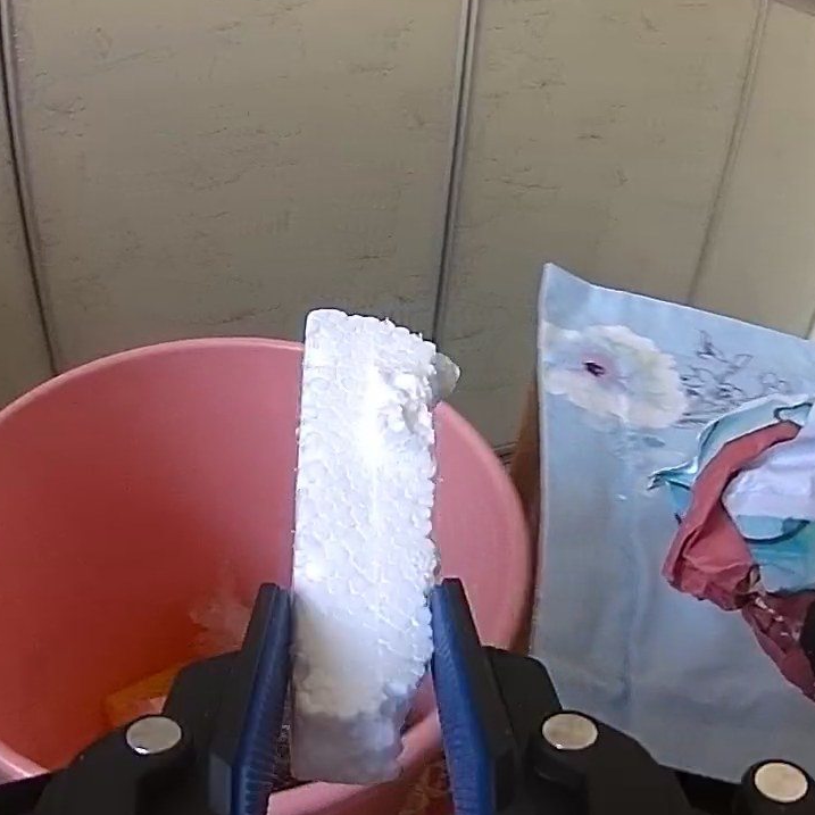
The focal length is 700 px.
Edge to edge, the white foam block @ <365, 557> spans 2.6 cm.
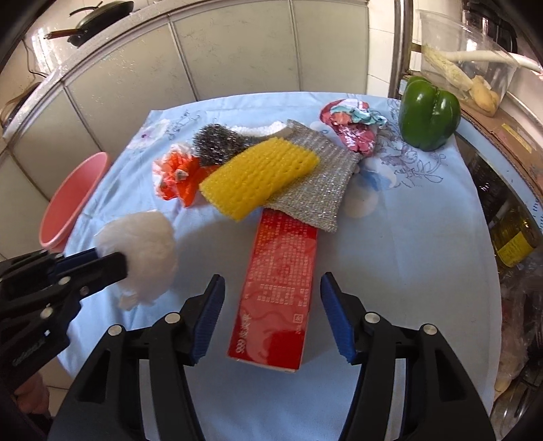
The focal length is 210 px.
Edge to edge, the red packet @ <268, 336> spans 3.9 cm.
